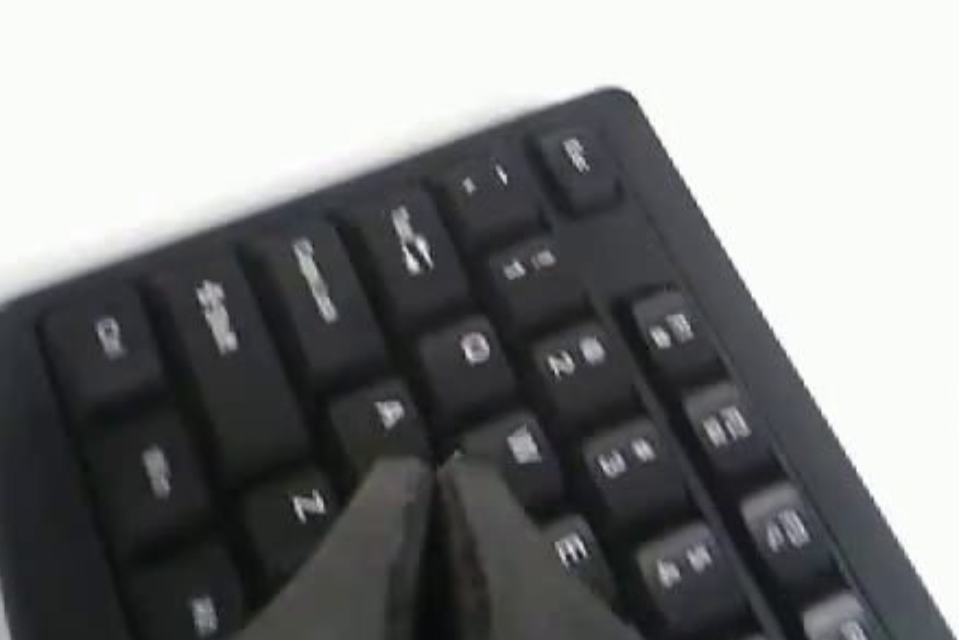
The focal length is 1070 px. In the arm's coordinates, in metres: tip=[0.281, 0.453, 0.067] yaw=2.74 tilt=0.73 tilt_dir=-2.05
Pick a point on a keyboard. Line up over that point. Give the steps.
Keyboard: at (269, 311)
Going straight down, the gripper lands at: (387, 633)
Error right in the picture ~ -0.024 m
Error up in the picture ~ 0.054 m
Picture right, in the arm's axes = (cos(yaw), sin(yaw)) = (cos(2.74), sin(2.74)) = (-0.920, 0.391)
Picture up, in the arm's axes = (-sin(yaw), cos(yaw)) = (-0.391, -0.920)
Move = error right * picture right + error up * picture up = -0.024 * (-0.920, 0.391) + 0.054 * (-0.391, -0.920) = (0.001, -0.059) m
New position = tip + move = (0.281, 0.453) + (0.001, -0.059) = (0.282, 0.394) m
Distance to move = sqrt(0.001**2 + (-0.059)**2) = 0.059 m
Lined up already (within 0.02 m)? 0.059 >= 0.02, so no
